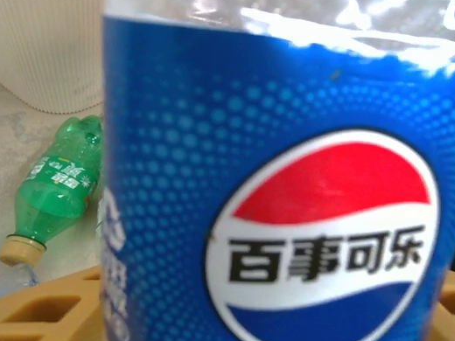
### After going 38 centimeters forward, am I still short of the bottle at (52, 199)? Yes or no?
No.

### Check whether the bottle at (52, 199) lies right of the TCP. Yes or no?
No.

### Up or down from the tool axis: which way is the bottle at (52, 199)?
Down.

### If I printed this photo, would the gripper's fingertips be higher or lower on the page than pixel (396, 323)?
Higher.

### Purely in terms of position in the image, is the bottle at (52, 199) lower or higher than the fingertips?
Higher.

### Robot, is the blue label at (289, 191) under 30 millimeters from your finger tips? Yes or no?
No.

